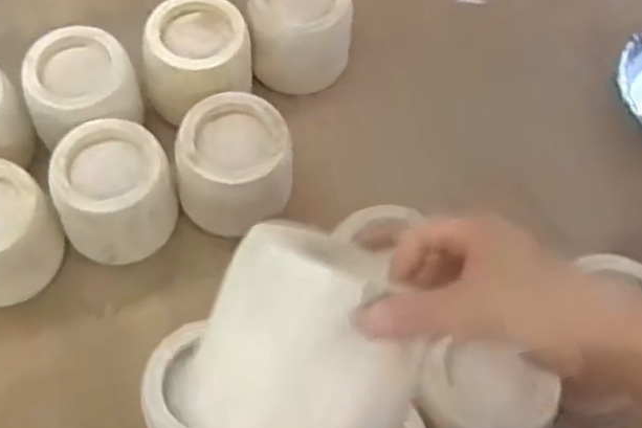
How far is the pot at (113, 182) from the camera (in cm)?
87.4
